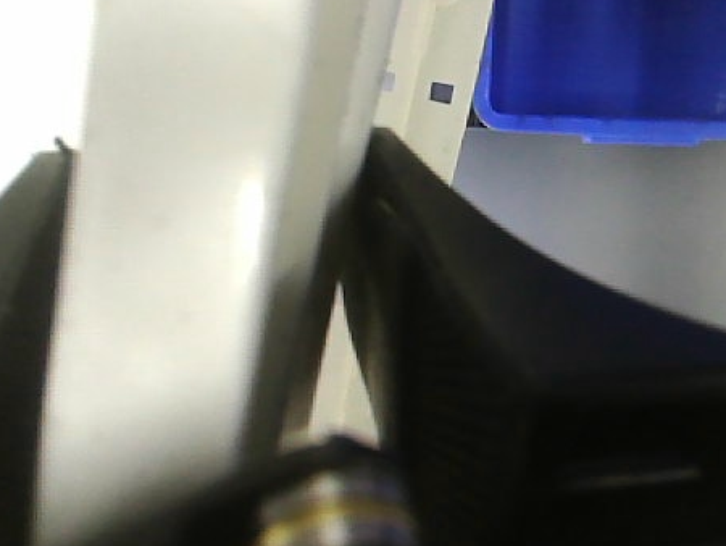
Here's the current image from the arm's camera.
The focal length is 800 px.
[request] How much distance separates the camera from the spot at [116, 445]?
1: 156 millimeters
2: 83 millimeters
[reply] 2
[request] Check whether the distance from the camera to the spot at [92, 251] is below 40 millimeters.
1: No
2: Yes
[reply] 1
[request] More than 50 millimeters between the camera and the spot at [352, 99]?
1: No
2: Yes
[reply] 2
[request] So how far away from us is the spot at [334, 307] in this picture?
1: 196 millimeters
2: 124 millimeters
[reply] 2
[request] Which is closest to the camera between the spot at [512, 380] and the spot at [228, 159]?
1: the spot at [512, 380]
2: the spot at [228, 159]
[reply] 1
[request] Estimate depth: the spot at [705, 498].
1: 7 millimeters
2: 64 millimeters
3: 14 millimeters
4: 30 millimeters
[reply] 2
